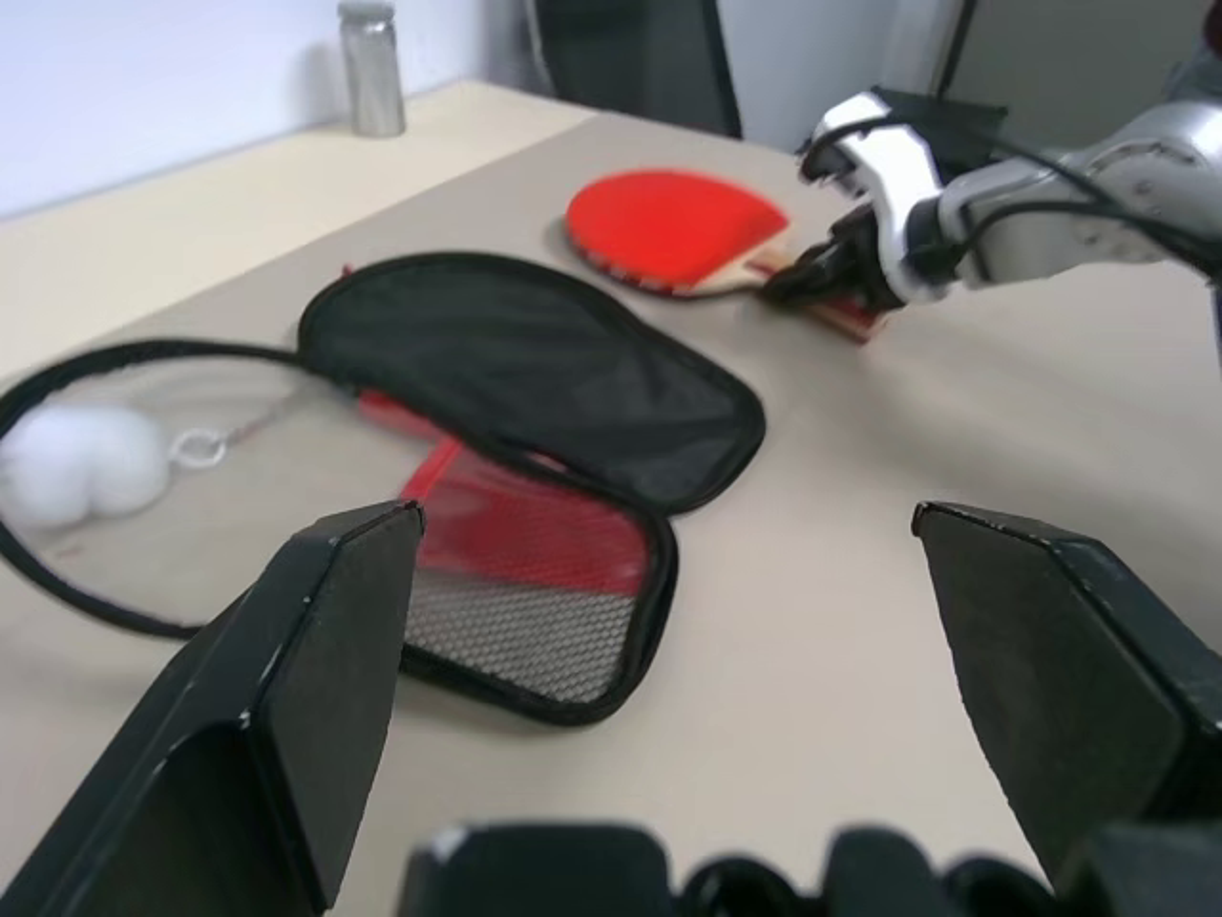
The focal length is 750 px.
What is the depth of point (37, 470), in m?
0.322
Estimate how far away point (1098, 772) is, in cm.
6.6
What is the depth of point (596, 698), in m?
0.273
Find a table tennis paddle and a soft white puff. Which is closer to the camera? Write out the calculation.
Table tennis paddle: pixel (715, 224), depth ≈ 60.9 cm
Soft white puff: pixel (79, 463), depth ≈ 32.9 cm
Comparison: 32.9 < 60.9
Closer to the camera: soft white puff
